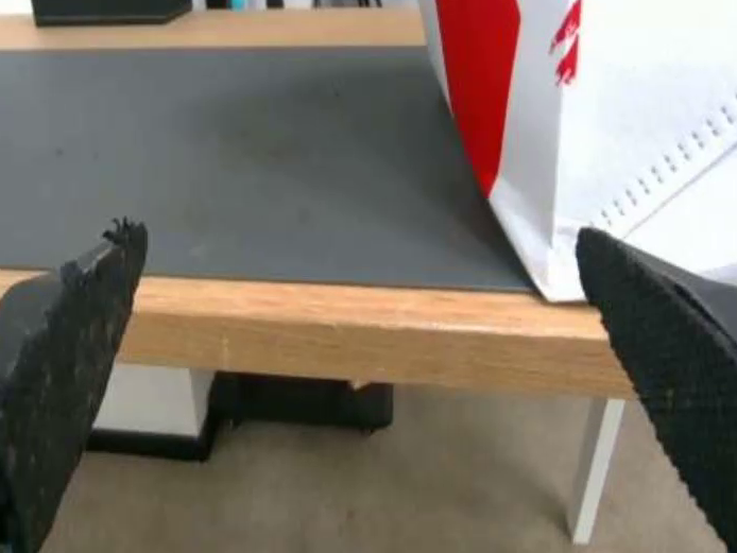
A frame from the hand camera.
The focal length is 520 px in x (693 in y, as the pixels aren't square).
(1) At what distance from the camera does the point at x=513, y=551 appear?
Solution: Approx. 41.7 inches.
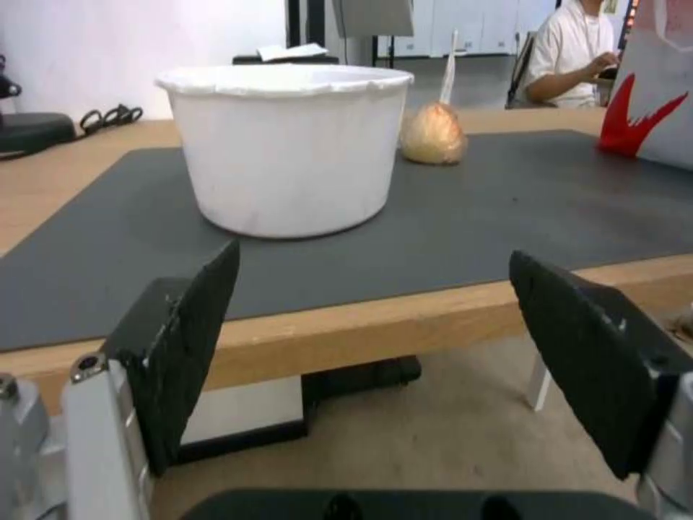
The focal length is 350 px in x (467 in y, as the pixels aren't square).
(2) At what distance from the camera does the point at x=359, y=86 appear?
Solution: Approx. 10.1 inches.
